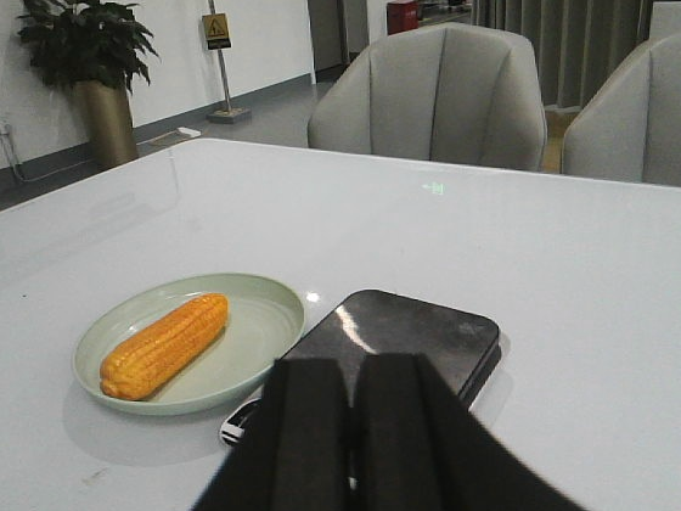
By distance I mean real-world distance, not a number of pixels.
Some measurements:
**Question:** Now find how far the spot at pixel (646, 482) is from the spot at pixel (242, 389). No need to be exact. Tell me briefly.
**Answer:** They're about 11 inches apart.

**Question:** What's the z-distance of the spot at pixel (615, 223) from the camera? No need to be exact. Tell me briefly.
**Answer:** The spot at pixel (615, 223) sits about 28 inches away.

**Question:** Does the spot at pixel (566, 377) appear closer to the camera than the spot at pixel (264, 152) in this picture? Answer yes or no.
**Answer:** yes

**Question:** What depth would a depth sensor at the camera report for the spot at pixel (646, 482)? No need to be exact. Tell me briefly.
**Answer:** 15 inches, roughly.

**Question:** I'm trying to tell which is farther from the camera, the spot at pixel (242, 389) or the spot at pixel (85, 196). Tell me briefly.
**Answer:** The farther one is the spot at pixel (85, 196).

**Question:** need distance the spot at pixel (85, 196) to the spot at pixel (615, 223)
No need to be exact. Tell me briefly.
**Answer:** 30 inches or so.

**Question:** What depth does the camera see the spot at pixel (118, 265) at? No need to be exact. Tell me briefly.
**Answer:** Around 28 inches.

**Question:** Could you work out the distance between the spot at pixel (264, 152) and the spot at pixel (566, 377)? No need to be exact. Tell me briefly.
**Answer:** About 29 inches apart.

